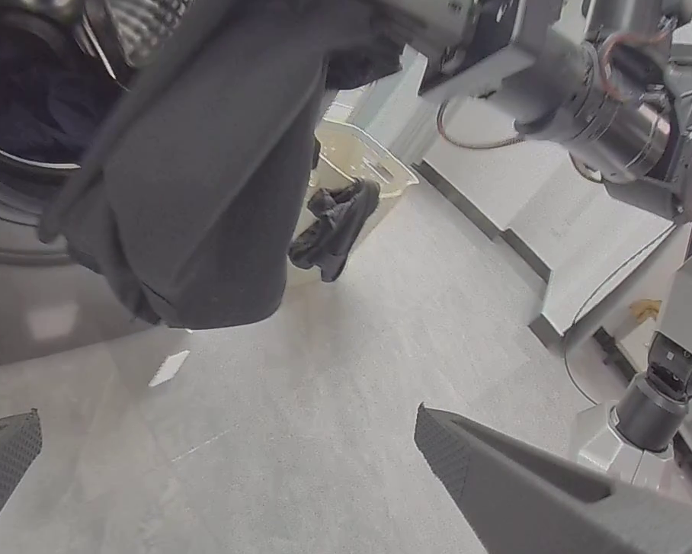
Query: Where along the depth axis is the surface at 446,78, counting from the camera?
A) 198 millimeters B) 346 millimeters
Result: A) 198 millimeters
Query: Give me the range from the camera to the surface at 4,2.
A) 1104 millimeters B) 564 millimeters C) 2160 millimeters D) 288 millimeters
Result: D) 288 millimeters
Query: Can you tell how far the surface at 422,164 is from the camera?
A) 833 millimeters B) 471 millimeters C) 1472 millimeters D) 2604 millimeters
Result: D) 2604 millimeters
Query: Depth order question: does the surface at 30,521 come after the surface at 448,161 going away from the camera?
A) No B) Yes
Result: A) No
